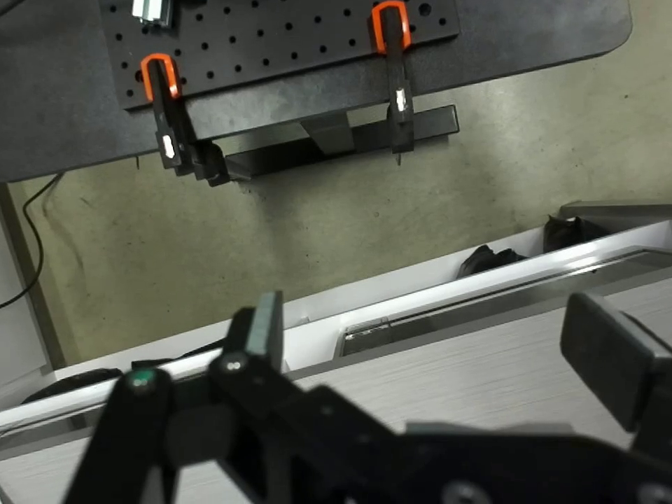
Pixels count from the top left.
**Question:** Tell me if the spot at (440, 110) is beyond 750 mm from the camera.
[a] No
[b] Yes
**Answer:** [b]

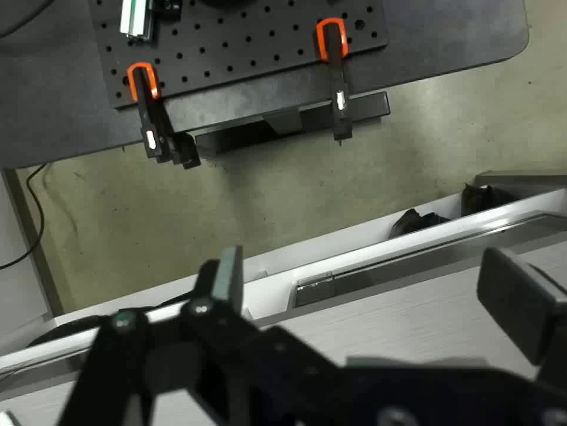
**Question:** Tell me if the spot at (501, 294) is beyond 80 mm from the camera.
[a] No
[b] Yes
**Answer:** [b]

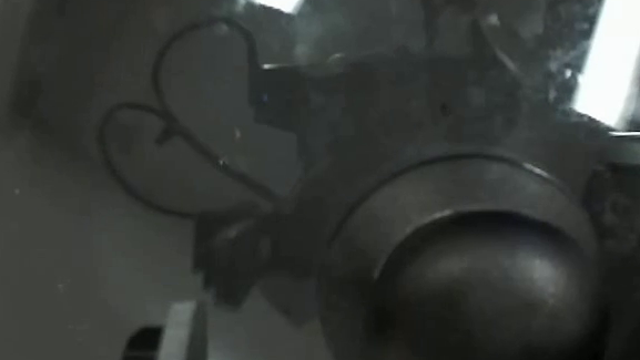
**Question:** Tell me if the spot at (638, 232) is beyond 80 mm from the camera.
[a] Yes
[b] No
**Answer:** [a]

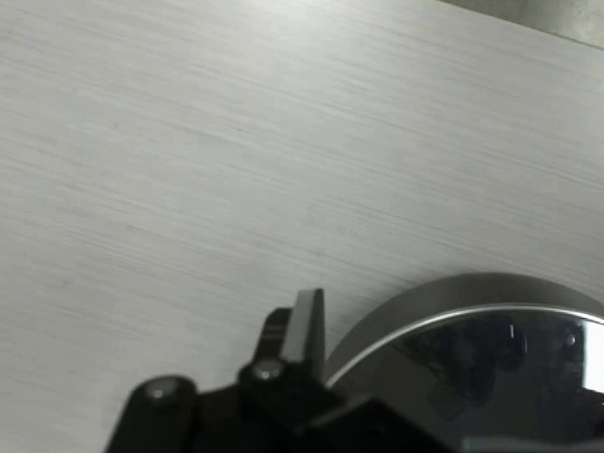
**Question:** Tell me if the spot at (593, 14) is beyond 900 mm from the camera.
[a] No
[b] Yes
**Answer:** [b]

